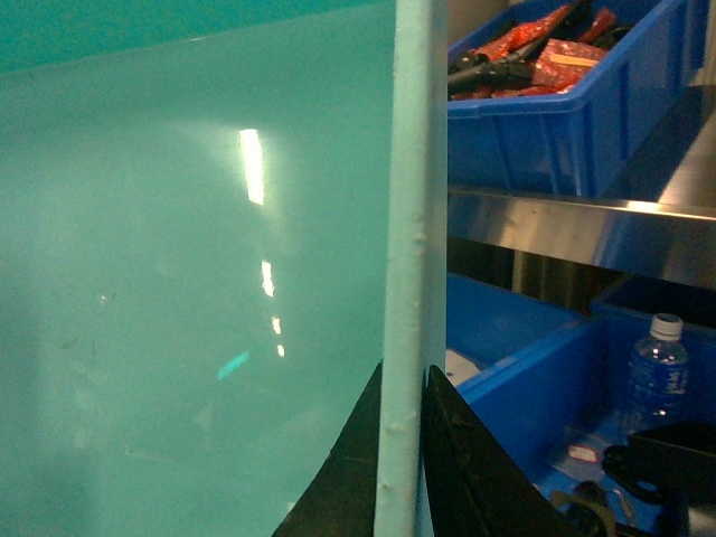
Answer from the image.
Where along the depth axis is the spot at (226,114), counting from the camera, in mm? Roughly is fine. Looks like 172 mm.
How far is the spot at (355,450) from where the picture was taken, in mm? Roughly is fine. Approximately 71 mm.
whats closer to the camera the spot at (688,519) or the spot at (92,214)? I'd say the spot at (92,214).
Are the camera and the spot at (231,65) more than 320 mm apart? no
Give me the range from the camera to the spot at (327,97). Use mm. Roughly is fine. Estimated at 163 mm.
